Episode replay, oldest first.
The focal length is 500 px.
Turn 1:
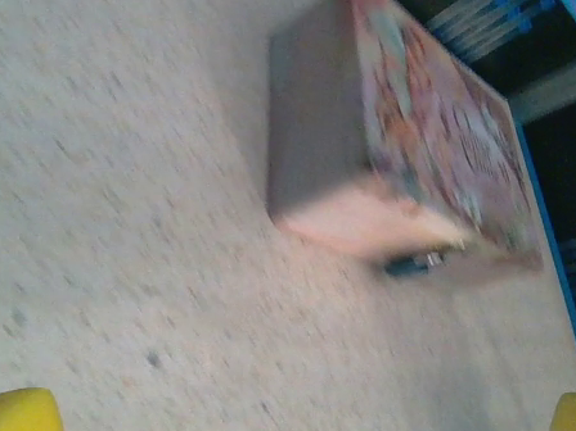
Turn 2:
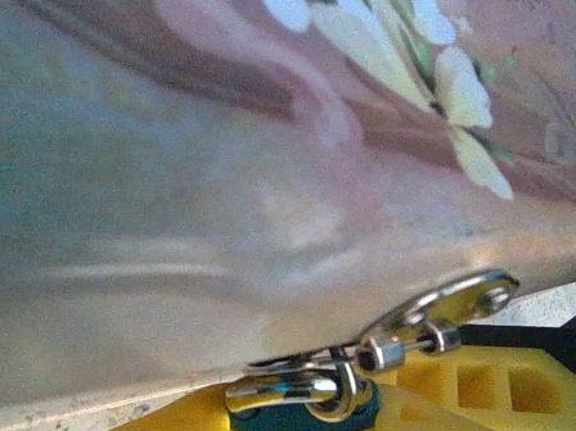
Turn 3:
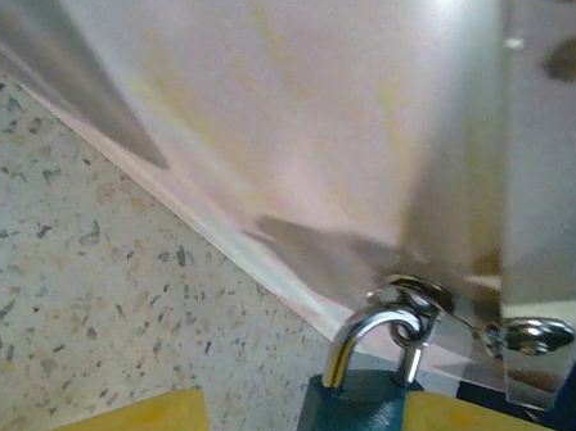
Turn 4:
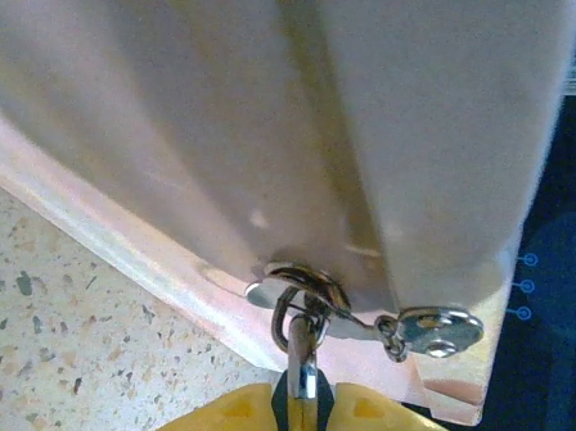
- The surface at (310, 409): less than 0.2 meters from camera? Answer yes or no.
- yes
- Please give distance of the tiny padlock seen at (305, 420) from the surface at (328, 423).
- roughly 0.004 meters
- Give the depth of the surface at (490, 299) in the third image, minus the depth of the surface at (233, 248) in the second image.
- 0.038 meters
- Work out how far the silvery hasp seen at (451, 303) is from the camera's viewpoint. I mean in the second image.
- roughly 0.068 meters
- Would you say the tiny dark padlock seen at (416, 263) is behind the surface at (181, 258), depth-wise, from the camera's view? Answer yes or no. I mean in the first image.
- yes
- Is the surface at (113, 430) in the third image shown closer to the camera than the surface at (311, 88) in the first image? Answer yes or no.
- yes
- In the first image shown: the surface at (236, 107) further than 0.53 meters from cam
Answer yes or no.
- no
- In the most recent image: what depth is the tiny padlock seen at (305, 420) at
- roughly 0.074 meters
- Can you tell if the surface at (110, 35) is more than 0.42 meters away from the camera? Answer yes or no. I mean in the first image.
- no
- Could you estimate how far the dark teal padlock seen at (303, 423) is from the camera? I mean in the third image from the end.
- roughly 0.079 meters
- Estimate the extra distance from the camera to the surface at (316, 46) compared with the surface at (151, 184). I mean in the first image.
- roughly 0.074 meters
